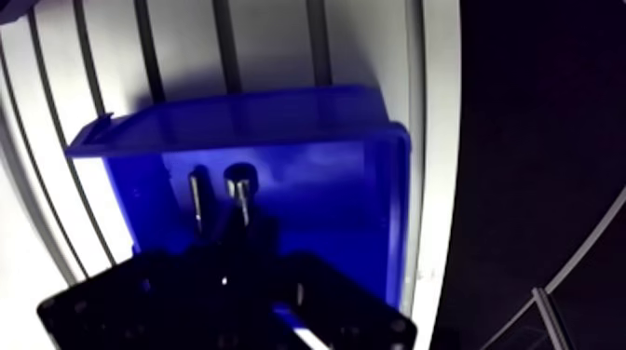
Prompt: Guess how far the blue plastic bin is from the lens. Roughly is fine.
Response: 21 centimeters

